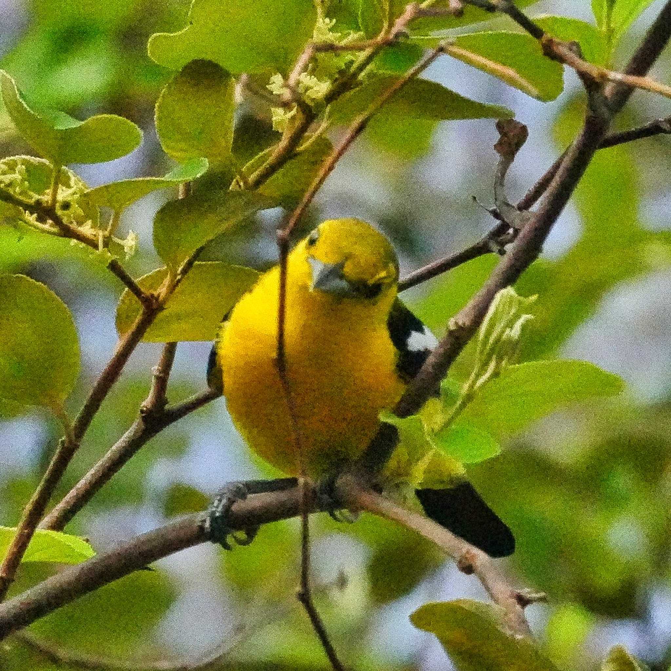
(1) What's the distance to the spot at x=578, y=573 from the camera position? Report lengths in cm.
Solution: 54.0
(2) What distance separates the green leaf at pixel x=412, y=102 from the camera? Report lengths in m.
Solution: 0.394
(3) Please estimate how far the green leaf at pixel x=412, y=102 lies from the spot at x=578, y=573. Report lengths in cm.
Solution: 21.2
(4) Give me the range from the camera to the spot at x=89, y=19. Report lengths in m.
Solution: 0.499
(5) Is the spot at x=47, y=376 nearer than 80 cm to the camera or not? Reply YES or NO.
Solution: YES
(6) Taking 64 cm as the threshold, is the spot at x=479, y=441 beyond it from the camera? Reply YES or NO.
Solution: NO
